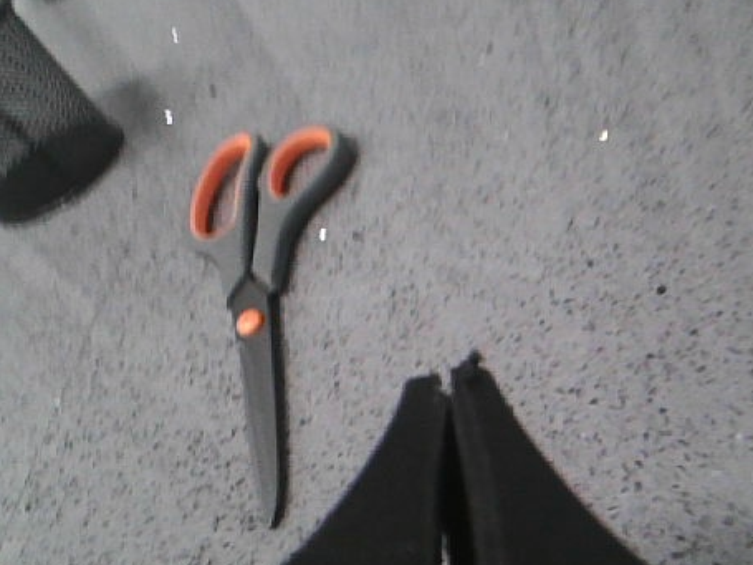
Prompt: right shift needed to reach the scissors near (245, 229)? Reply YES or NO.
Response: NO

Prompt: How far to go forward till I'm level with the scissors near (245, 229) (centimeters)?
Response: 21.6 cm

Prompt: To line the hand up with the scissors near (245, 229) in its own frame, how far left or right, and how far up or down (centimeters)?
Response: left: 8.4 cm / down: 5.4 cm

